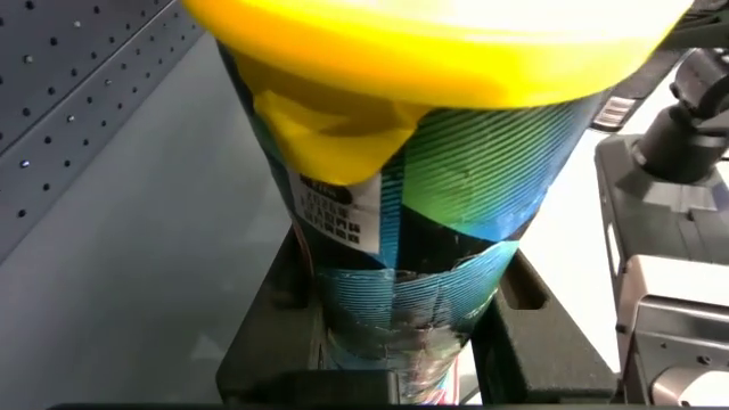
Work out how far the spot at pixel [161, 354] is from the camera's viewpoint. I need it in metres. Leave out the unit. 0.229
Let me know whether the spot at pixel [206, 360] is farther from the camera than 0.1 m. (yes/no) Yes.
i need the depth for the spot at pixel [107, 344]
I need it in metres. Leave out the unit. 0.232
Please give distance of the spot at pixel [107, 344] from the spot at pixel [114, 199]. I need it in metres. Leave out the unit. 0.120
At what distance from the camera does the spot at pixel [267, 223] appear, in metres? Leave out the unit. 0.296
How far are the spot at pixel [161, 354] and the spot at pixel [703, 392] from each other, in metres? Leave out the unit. 0.445
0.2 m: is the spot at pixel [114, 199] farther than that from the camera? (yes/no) Yes.
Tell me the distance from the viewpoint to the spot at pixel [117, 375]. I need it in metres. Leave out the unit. 0.221
